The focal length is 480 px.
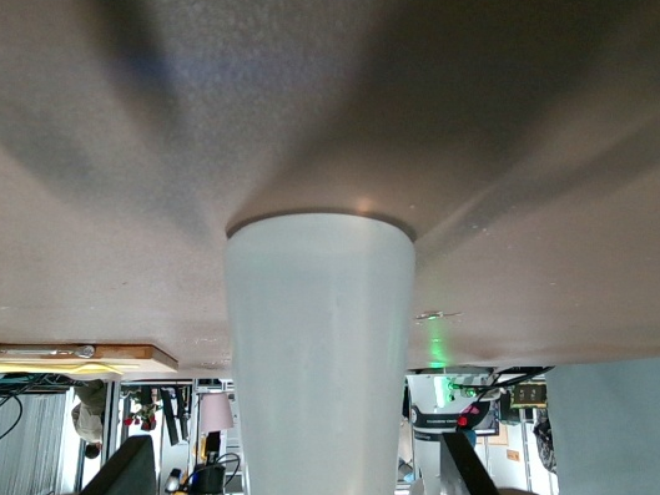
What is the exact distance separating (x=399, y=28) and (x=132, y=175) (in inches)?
3.14

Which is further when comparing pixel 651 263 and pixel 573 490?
pixel 573 490

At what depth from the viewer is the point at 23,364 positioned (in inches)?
22.74

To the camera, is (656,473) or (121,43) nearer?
(121,43)

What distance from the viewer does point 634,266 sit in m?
0.225

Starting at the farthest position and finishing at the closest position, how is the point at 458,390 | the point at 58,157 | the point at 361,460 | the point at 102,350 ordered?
1. the point at 458,390
2. the point at 102,350
3. the point at 361,460
4. the point at 58,157

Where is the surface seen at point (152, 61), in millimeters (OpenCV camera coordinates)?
(-30, -31, 82)

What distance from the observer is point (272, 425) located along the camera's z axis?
14.9 cm

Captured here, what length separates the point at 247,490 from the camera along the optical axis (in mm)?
163

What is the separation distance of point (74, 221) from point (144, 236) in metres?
0.023

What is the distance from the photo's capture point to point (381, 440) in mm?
149

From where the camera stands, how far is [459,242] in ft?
0.609

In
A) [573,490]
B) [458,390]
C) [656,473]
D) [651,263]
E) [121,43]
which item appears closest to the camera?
[121,43]

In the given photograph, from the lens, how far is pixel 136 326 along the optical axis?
39.5 centimetres

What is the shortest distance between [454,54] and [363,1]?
20 millimetres

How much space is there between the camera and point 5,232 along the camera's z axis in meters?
0.166

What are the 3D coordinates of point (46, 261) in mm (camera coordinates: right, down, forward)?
(-120, 6, 203)

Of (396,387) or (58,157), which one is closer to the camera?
(58,157)

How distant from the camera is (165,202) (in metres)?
0.142

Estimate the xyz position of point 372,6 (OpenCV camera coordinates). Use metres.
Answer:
(0.006, -0.035, 0.071)

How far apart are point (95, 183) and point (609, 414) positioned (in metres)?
2.016

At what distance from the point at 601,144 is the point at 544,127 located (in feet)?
0.059
